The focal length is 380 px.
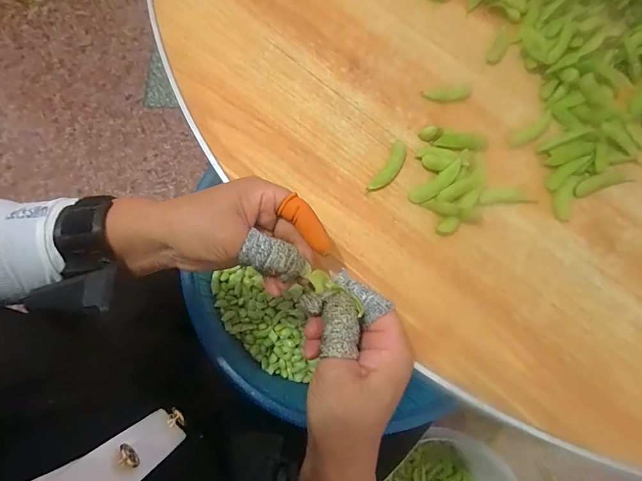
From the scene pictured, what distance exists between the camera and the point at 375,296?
24.7 centimetres

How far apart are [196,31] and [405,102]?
0.213m

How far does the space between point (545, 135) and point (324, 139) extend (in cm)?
20.2

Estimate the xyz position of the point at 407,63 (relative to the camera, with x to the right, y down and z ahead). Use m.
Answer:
(0.084, -0.172, 0.369)

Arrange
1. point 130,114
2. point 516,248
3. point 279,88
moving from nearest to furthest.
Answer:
point 516,248
point 279,88
point 130,114

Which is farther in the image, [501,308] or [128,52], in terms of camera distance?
[128,52]

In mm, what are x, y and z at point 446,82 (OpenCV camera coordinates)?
(120, -151, 363)

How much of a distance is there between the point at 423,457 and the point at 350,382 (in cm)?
74.5

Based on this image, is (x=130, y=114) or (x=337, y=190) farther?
(x=130, y=114)

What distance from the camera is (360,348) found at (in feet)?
0.788

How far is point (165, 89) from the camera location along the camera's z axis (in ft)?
4.064

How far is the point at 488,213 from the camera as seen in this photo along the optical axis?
326 mm

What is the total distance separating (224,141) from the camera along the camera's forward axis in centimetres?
33.8

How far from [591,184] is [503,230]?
3.62 inches

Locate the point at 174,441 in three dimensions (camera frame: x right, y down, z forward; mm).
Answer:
(-90, 123, 232)

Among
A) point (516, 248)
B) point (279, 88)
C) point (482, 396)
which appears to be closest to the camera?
point (482, 396)

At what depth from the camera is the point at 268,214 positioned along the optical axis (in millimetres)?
269

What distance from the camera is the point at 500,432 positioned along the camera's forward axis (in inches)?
38.93

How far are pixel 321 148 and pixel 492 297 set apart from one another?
0.194m

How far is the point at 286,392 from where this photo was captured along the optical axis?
46.4cm

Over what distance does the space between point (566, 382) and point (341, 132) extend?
0.275 m

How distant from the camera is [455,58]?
0.373 metres
